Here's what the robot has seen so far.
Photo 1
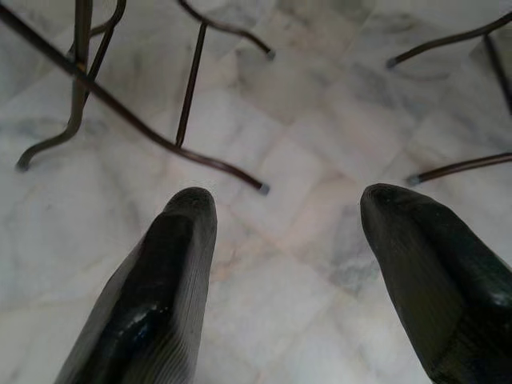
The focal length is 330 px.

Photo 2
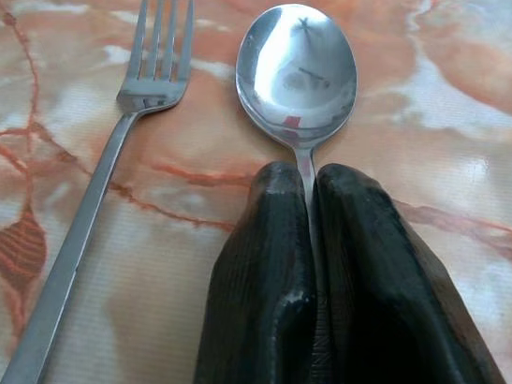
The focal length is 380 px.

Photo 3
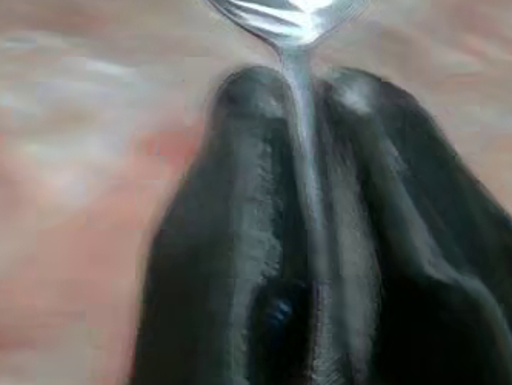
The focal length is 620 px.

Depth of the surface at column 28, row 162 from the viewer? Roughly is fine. 27 centimetres
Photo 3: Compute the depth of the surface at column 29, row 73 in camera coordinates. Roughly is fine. 35 centimetres
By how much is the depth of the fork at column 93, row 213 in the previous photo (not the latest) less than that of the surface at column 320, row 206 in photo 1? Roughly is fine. 68 centimetres
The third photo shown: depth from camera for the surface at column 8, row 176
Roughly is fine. 26 centimetres
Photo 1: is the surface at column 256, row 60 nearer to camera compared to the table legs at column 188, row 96 no
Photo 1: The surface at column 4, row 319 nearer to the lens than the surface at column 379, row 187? no
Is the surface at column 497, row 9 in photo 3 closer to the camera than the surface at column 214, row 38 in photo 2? no
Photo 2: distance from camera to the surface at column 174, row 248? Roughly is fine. 10 centimetres
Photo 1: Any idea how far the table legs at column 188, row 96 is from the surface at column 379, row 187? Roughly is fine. 73 centimetres
